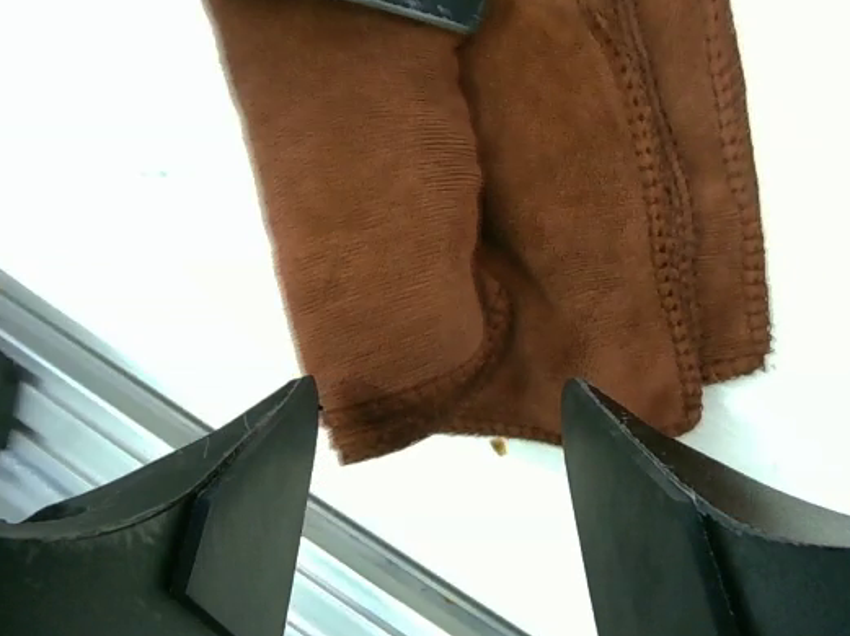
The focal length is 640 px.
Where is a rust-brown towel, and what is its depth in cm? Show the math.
Location: (513, 209)
Edges: (269, 231), (749, 144)
Size in the image = sqrt((749 - 269)^2 + (231 - 144)^2) = 488 px
Real size: about 13.1 cm
Depth = focal length * real size / size in the image = 640 * 13.1 / 488 = 17.2 cm
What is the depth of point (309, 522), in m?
0.27
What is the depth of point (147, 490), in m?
0.08
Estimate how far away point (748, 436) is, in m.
0.20
